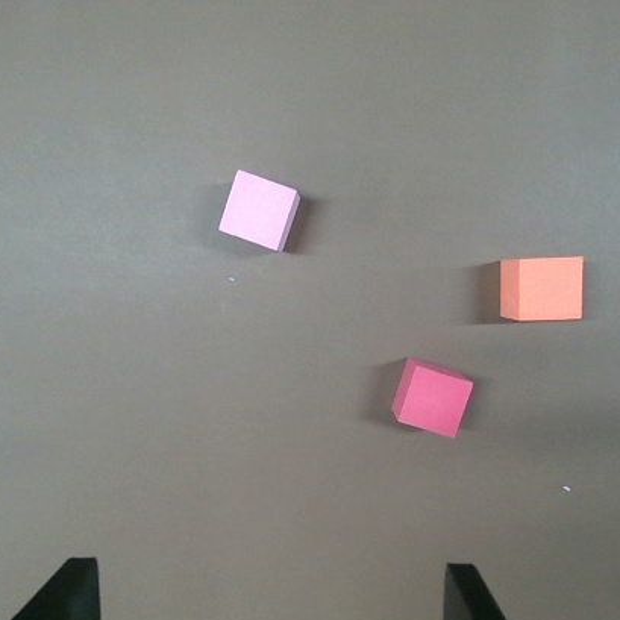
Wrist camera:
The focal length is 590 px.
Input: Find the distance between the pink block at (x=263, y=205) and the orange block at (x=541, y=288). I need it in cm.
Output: 27.7
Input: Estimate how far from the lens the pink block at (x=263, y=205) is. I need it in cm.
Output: 55.4
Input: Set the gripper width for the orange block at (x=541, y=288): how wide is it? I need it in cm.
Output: 7.7
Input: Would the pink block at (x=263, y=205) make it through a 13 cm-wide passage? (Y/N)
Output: Y
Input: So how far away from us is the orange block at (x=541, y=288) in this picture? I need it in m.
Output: 0.559
